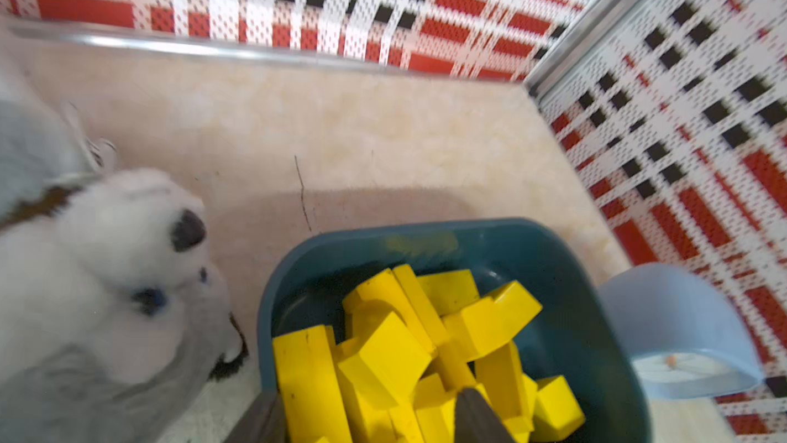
Does the bin at column 576, row 307 appear on the left or right relative to the tool tip?
=> Right
How far to go forward till I'm level with the yellow building blocks at column 381, row 358?
=> Roughly 6.6 cm
how far is the bin at column 576, row 307 in front of gripper along the direction its pointing
=> Roughly 15.5 cm
teleop check: sideways distance from claw to the yellow building blocks at column 381, row 358?
=> Right: 0.8 cm
